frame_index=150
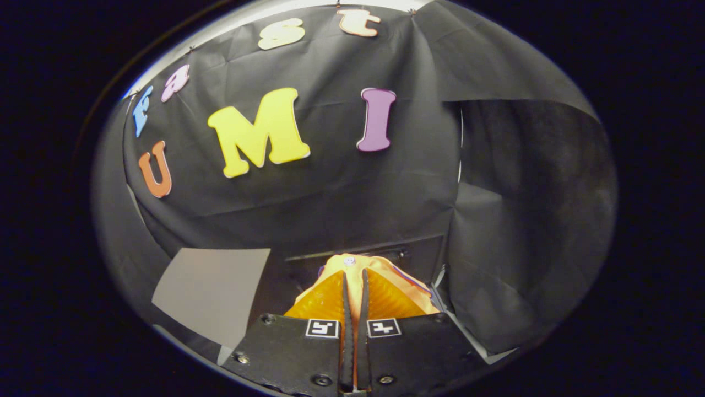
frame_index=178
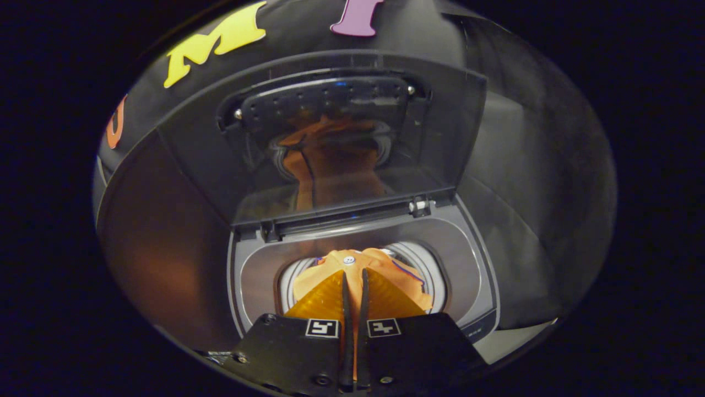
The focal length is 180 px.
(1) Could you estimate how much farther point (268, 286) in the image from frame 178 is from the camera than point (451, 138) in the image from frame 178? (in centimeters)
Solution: 2.8 centimetres
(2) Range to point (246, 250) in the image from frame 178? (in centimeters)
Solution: 23.3 centimetres
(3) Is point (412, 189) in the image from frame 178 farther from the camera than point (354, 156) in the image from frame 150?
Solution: No
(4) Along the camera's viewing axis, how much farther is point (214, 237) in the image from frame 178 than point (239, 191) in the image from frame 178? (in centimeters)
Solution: 4.0 centimetres
